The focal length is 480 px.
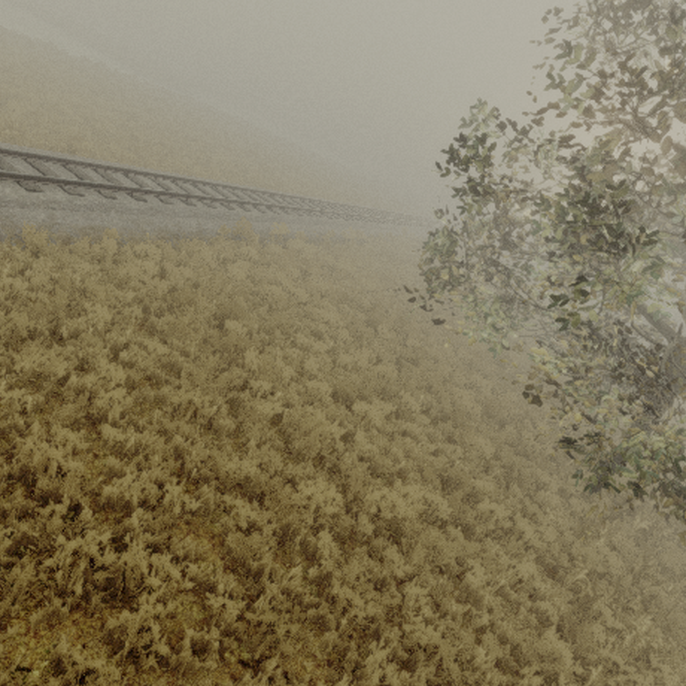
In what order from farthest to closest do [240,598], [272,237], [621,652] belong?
[272,237]
[621,652]
[240,598]

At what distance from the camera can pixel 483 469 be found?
10563 mm

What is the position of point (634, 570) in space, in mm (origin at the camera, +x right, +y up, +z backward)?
(5608, -4344, -10028)

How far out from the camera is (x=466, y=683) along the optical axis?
6.53 m

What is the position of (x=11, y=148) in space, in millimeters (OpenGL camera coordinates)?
(-9180, 5390, -12238)

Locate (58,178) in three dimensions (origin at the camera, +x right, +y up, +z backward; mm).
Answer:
(-7166, 4166, -11290)

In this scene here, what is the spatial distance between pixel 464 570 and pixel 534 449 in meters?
5.38

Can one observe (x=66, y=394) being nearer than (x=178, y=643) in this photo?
No

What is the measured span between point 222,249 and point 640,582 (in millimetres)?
12570

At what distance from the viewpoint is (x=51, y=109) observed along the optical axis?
18184 millimetres

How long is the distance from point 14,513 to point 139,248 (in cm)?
748

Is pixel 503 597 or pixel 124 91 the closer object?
pixel 503 597

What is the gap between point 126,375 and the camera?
7.06 meters

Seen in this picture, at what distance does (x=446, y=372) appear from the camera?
1449 centimetres

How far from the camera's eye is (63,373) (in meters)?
6.89

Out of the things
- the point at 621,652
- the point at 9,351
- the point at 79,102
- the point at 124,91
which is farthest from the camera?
the point at 124,91

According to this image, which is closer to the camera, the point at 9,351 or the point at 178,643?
the point at 178,643

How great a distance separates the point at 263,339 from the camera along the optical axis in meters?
10.5

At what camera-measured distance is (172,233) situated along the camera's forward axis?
43.1 ft

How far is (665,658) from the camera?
26.9 feet
